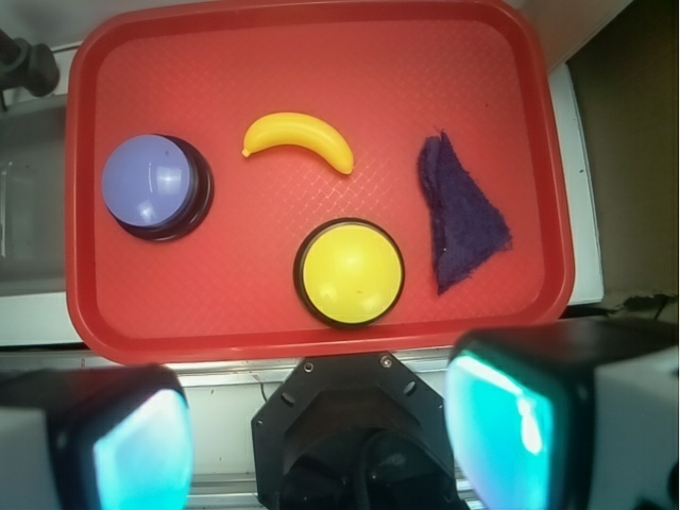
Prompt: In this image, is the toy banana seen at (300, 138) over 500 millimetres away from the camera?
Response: No

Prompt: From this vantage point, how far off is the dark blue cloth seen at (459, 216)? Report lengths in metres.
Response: I'd estimate 0.275 metres.

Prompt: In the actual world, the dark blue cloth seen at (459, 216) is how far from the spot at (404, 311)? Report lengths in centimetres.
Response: My estimate is 8.8 centimetres.

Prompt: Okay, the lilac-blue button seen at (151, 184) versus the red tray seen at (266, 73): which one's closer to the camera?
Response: The lilac-blue button is closest.

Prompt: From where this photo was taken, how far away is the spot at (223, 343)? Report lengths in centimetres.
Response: Roughly 27.6 centimetres.

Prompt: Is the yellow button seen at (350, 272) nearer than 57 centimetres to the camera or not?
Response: Yes

